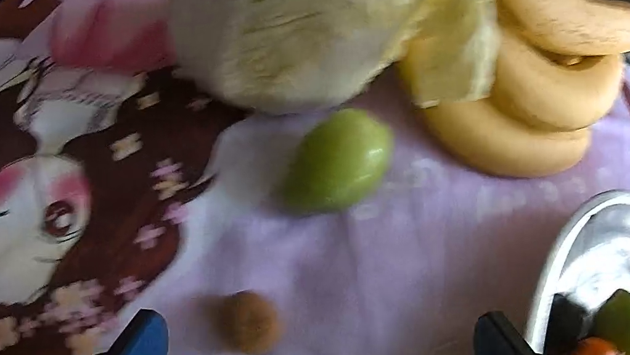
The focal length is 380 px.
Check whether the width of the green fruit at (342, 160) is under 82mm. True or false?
true
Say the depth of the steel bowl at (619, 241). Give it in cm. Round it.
19cm
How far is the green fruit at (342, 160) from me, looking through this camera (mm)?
155mm
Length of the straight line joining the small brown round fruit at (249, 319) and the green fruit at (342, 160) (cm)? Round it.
7cm
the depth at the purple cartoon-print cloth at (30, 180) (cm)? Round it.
15cm
